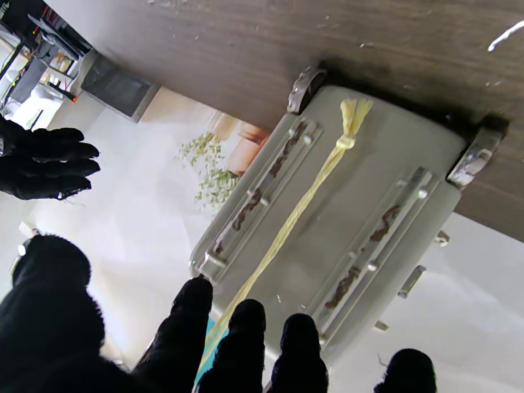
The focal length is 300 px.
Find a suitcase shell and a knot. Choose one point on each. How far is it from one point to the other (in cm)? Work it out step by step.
Suitcase shell: at (338, 271), depth ~ 25.4 cm
Knot: at (345, 142), depth ~ 27.1 cm
Gap across the image ~ 11.4 cm
Depth gap = 27.1 - 25.4 = 1.7 cm
Straight-line distance = sqrt(gap across the image**2 + depth gap**2) = sqrt(11.4**2 + 1.7**2) = 11.5 cm
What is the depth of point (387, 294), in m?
0.252
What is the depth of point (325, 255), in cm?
25.7
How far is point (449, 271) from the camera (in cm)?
41.0
